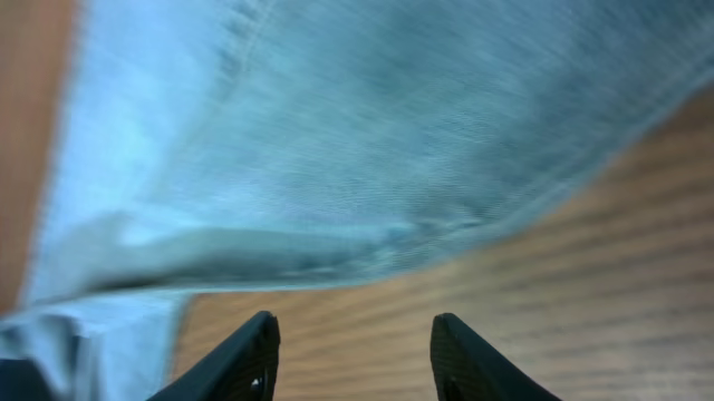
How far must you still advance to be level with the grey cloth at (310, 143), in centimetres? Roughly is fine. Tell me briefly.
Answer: Roughly 10 centimeters.
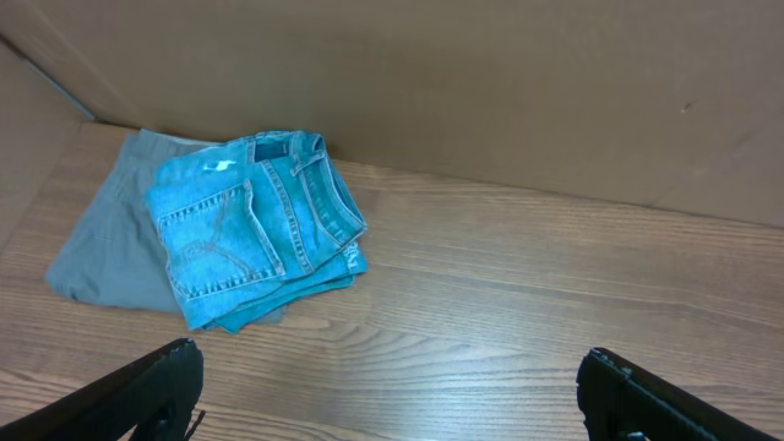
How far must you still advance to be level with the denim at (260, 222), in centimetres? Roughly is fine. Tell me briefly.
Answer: Roughly 37 centimeters.
